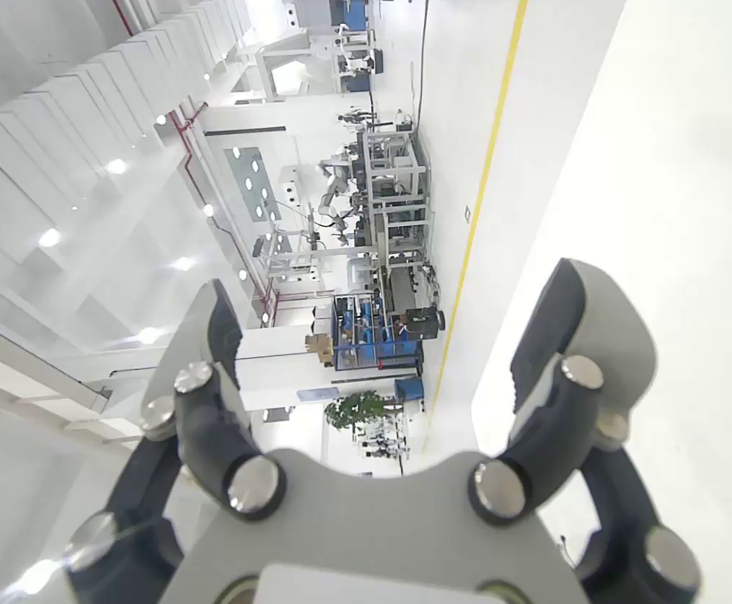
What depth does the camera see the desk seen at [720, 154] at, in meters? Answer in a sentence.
In camera coordinates, the desk seen at [720, 154] has a depth of 0.17 metres.
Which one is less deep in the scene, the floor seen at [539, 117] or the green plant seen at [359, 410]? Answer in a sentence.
The floor seen at [539, 117] and the green plant seen at [359, 410] differ in depth, and the closer of them is the floor.
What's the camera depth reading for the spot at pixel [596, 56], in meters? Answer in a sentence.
The spot at pixel [596, 56] appears at a camera distance of 0.99 metres.
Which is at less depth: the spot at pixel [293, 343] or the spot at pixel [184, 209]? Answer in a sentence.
Of the spot at pixel [184, 209] and the spot at pixel [293, 343], the one nearer the lens is the spot at pixel [184, 209].
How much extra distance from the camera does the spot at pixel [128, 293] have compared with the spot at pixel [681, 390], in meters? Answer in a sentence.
Along the optical axis, the spot at pixel [128, 293] is offset behind the spot at pixel [681, 390] by 3.86 metres.
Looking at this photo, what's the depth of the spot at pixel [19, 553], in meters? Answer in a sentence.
From the viewpoint of this photo, the spot at pixel [19, 553] is 3.68 metres away.
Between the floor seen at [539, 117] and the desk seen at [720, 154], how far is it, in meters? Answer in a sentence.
Going straight from the desk seen at [720, 154] to the floor seen at [539, 117] covers 1.56 metres.
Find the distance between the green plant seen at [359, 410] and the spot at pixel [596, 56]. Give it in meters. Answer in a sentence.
The distance from the green plant seen at [359, 410] to the spot at pixel [596, 56] is 5.68 metres.
